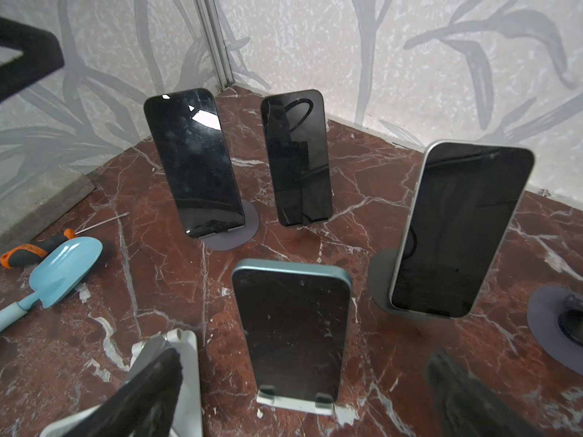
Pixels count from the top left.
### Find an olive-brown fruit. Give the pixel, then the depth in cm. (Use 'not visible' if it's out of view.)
not visible

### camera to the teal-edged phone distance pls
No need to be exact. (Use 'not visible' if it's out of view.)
16 centimetres

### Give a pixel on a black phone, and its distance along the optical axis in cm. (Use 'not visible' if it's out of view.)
column 194, row 162, 28 centimetres

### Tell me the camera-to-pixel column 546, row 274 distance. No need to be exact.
27 centimetres

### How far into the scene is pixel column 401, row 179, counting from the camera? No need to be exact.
38 centimetres

